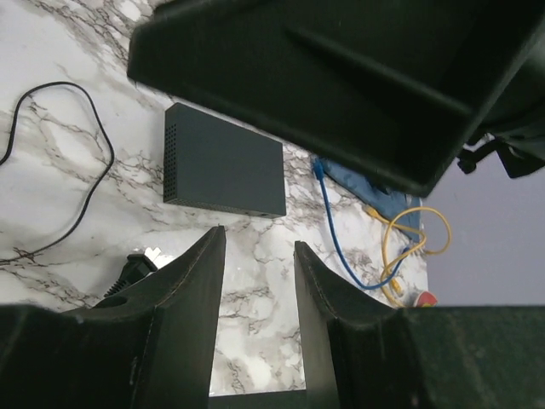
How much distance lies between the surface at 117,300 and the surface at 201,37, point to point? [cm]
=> 6.5
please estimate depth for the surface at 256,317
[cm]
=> 39.1
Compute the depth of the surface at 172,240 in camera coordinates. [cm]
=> 32.7
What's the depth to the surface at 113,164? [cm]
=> 29.7
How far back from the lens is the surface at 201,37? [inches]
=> 2.8
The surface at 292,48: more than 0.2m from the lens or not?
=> nope
